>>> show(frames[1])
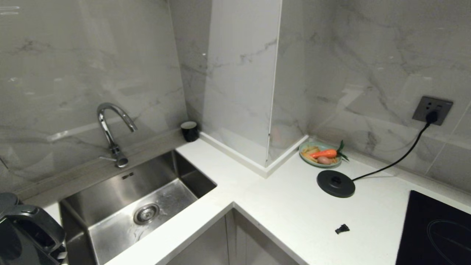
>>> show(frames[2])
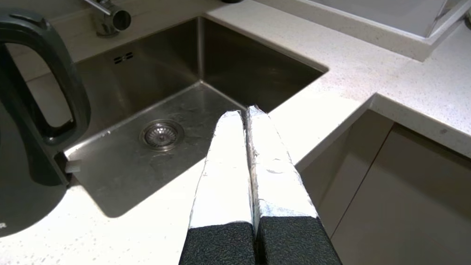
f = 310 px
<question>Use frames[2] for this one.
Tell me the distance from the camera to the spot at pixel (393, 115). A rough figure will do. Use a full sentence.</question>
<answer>Relative to the camera, the spot at pixel (393, 115) sits at a depth of 58 centimetres.</answer>
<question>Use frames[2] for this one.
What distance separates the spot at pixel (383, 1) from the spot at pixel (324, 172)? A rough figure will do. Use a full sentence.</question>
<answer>The spot at pixel (383, 1) and the spot at pixel (324, 172) sit about 39 centimetres from each other.</answer>
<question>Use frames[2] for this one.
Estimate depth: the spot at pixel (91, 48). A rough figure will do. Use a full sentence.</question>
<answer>The distance from the camera to the spot at pixel (91, 48) comes out to 62 centimetres.</answer>
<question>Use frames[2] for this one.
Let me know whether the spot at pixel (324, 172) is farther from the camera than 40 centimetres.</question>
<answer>yes</answer>
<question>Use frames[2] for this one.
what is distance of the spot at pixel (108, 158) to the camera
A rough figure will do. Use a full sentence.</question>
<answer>The camera depth at the spot at pixel (108, 158) is 68 centimetres.</answer>
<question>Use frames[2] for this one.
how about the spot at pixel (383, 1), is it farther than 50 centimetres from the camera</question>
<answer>yes</answer>
